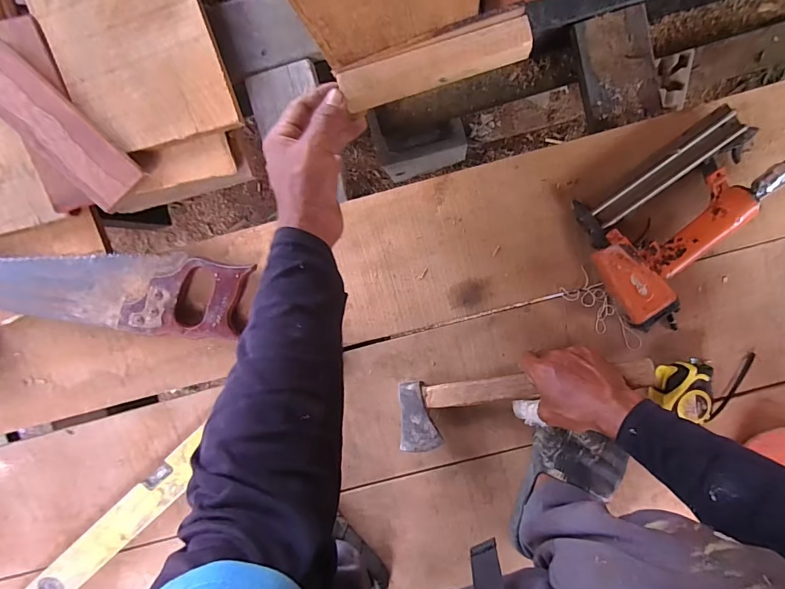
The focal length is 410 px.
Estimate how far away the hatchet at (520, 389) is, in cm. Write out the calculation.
Endpoints: (399, 406), (654, 382)
Actual size ≈ 31.6 cm
Size in the image = √((654 − 399)² + (406 − 382)²) = 256 px
Distance = focal length × actual size ÷ size in the image = 410 × 31.6 ÷ 256 = 50.6 cm
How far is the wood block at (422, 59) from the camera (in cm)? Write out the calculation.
Endpoints: (343, 93), (531, 30)
Actual size ≈ 18.3 cm
Size in the image = √((531 − 343)² + (93 − 30)²) = 198 px
Distance = focal length × actual size ÷ size in the image = 410 × 18.3 ÷ 198 = 37.9 cm
